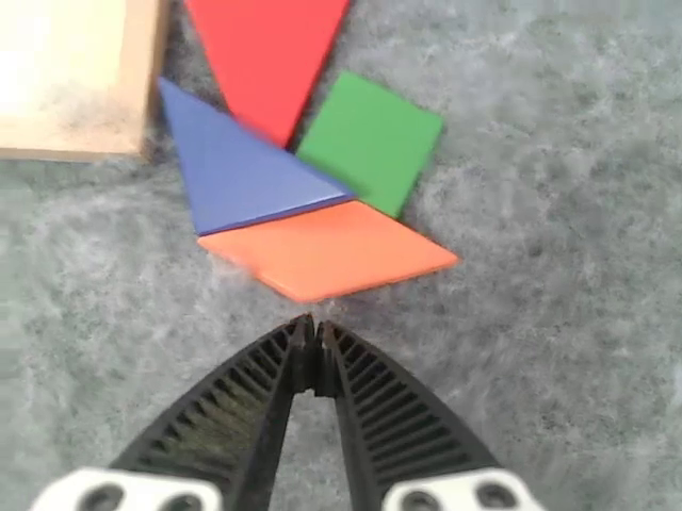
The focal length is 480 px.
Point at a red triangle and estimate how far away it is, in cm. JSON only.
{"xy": [269, 54], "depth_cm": 14.8}
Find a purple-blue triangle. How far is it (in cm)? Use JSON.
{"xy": [237, 171], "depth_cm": 13.5}
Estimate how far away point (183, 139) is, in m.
0.137
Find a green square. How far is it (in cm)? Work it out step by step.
Position in the image: (372, 139)
Edges: (317, 113), (422, 169)
Size in the image = sqrt((422 - 317)^2 + (169 - 113)^2) = 119 px
Actual size ≈ 3.6 cm
Depth = focal length * actual size / size in the image = 480 * 3.6 / 119 = 14.5 cm
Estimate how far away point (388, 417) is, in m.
0.093
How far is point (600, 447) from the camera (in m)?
0.140
